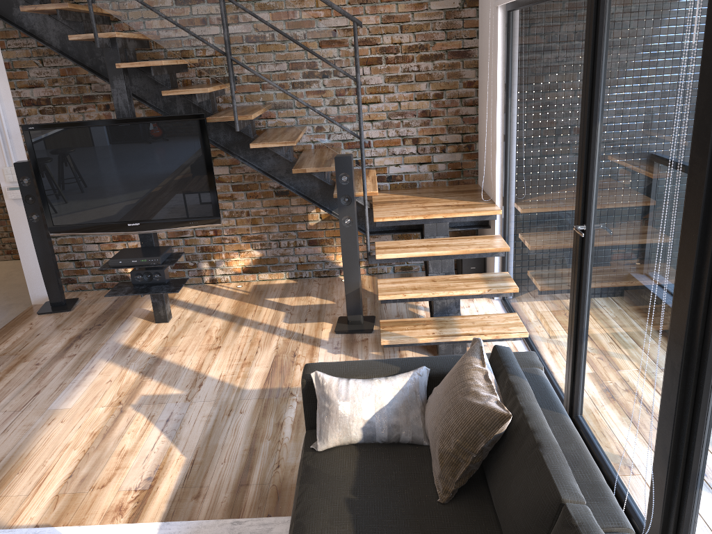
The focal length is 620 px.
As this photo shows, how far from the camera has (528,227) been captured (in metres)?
3.79

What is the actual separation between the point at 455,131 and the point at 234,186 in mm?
1857

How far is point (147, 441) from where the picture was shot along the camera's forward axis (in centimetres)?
318

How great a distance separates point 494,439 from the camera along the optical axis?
2021 mm

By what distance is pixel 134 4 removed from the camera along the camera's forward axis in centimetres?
375

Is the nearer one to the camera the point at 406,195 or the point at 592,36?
the point at 592,36

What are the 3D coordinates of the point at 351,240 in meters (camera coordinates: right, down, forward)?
(-0.03, -0.24, 4.11)

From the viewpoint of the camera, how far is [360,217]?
4701mm

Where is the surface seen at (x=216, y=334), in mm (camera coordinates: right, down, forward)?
(-993, 410, 4391)

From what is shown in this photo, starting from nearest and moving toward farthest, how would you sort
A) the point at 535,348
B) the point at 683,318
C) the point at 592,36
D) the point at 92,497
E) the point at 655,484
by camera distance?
the point at 683,318, the point at 655,484, the point at 592,36, the point at 92,497, the point at 535,348

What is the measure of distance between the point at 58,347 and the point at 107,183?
1.22 m

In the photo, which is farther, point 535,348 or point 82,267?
point 82,267

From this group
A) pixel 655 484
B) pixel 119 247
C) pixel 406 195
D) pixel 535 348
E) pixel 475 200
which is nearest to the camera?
pixel 655 484

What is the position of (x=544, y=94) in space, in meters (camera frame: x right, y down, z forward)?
(1.01, -0.97, 3.31)

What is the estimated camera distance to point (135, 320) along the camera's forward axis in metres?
4.72

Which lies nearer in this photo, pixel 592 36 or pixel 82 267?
pixel 592 36

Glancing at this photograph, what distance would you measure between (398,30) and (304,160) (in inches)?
50.0

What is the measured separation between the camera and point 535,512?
1705mm

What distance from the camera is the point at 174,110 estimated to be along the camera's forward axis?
4441 mm

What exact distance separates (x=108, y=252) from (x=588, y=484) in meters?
4.56

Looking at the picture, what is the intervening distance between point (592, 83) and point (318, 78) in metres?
1.83

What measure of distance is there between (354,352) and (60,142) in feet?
7.74

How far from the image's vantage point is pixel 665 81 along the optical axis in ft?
6.58
